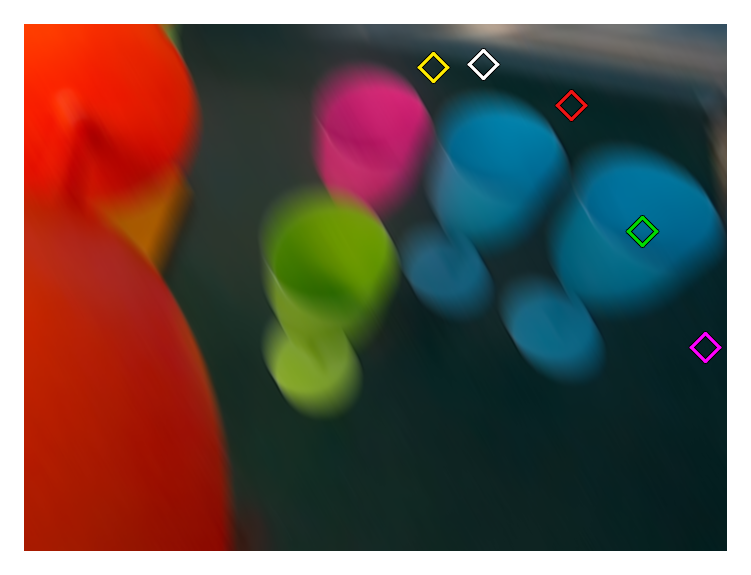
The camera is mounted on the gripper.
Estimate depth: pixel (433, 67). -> 73.6 centimeters.
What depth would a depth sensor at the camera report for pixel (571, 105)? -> 73.2 centimeters.
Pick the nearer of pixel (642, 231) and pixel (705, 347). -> Pixel (642, 231).
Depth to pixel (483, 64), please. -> 74.8 centimeters.
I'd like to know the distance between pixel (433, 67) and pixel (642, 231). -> 33.0 centimeters.
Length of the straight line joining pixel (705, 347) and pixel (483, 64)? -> 35.3 centimeters.
